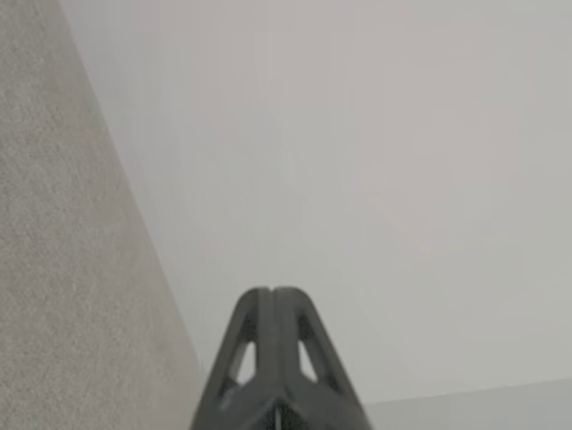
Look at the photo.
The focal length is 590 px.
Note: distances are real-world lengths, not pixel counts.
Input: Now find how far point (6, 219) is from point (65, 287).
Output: 0.059 meters.
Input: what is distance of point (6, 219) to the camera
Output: 0.271 meters.
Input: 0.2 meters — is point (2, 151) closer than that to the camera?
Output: No.
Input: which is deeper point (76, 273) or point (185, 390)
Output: Point (185, 390).
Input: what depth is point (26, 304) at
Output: 0.275 meters.
